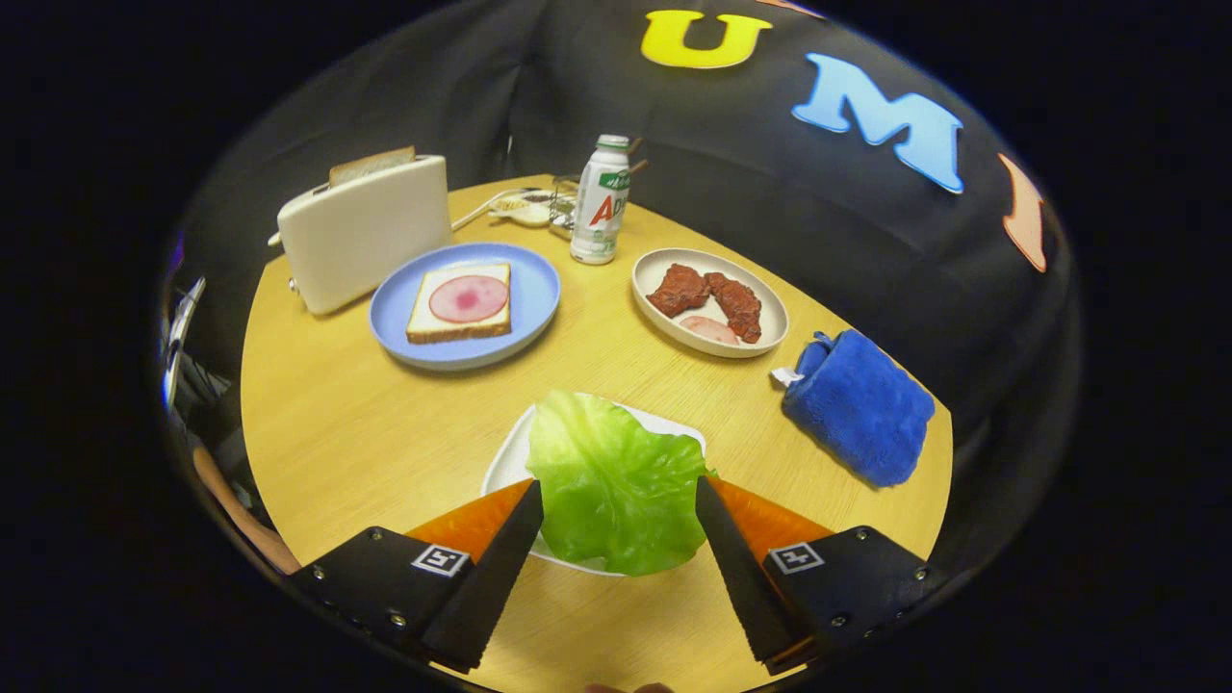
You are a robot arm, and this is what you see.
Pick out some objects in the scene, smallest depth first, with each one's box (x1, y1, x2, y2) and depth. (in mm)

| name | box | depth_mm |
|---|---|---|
| white plate | [480, 402, 706, 577] | 194 |
| blue cloth | [783, 330, 935, 487] | 240 |
| bread slice | [406, 263, 512, 344] | 250 |
| pink ham slice | [428, 275, 508, 323] | 284 |
| white bottle | [570, 135, 629, 265] | 306 |
| pink ham slice | [680, 316, 739, 345] | 336 |
| blue plate | [370, 243, 561, 371] | 337 |
| white plate | [632, 248, 789, 358] | 391 |

